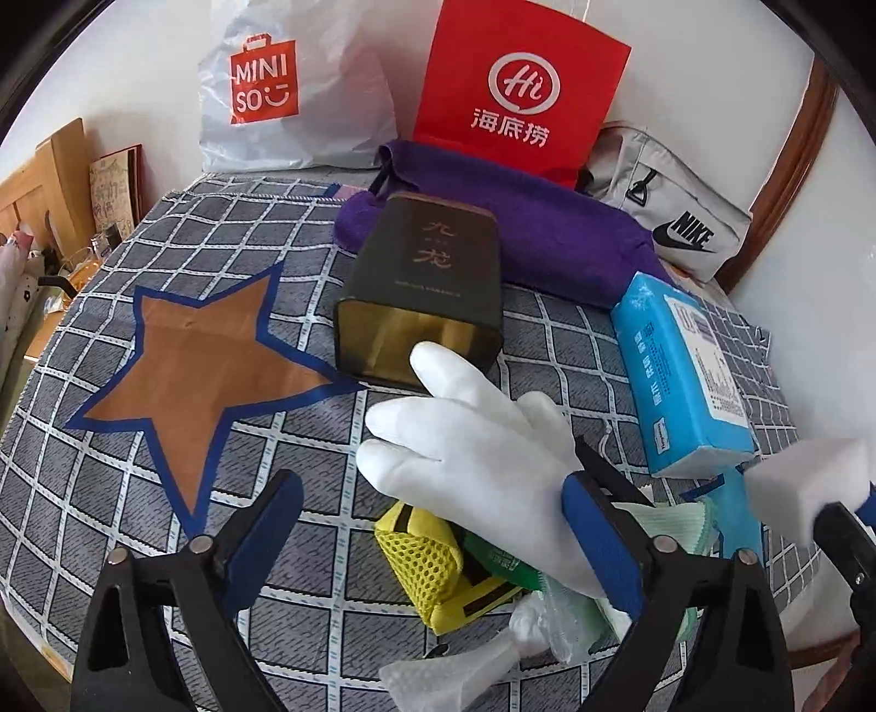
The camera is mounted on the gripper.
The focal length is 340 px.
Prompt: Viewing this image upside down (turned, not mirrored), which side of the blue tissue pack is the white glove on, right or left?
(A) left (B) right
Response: B

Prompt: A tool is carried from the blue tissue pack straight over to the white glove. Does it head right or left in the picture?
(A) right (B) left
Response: B

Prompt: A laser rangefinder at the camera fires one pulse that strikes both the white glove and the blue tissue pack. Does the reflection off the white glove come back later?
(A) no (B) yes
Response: A

